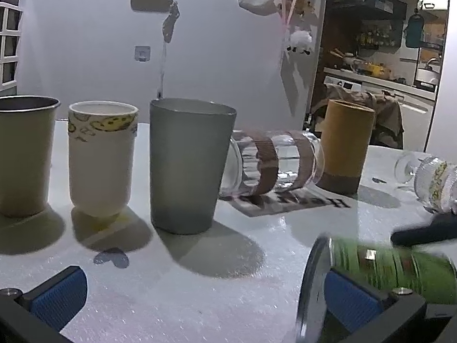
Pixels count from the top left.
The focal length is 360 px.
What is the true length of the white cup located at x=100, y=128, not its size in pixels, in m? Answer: Estimated 0.111 metres.
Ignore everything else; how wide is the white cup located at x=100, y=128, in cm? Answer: Around 5.7 centimetres, I'd say.
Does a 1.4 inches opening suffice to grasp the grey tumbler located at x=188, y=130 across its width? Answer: No.
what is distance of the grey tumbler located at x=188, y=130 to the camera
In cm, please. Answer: I'd estimate 28.2 centimetres.
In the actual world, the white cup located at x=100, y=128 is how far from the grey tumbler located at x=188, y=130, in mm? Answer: I get 74 millimetres.
